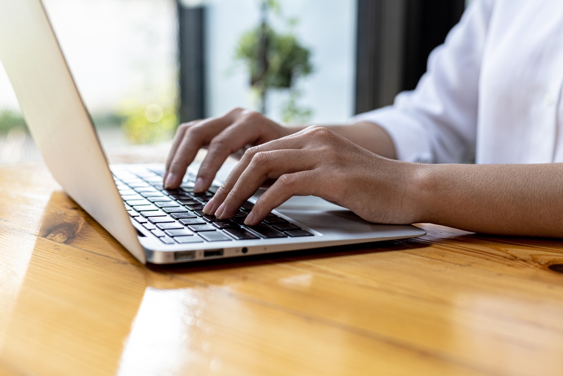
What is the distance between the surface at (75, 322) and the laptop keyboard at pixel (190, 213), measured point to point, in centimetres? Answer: 17.8 cm
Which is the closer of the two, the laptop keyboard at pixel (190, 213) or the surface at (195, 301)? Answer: the surface at (195, 301)
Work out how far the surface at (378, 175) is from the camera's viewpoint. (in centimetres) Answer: 61.6 cm
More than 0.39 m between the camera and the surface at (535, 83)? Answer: yes
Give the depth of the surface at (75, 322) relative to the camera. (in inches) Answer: 18.0 in
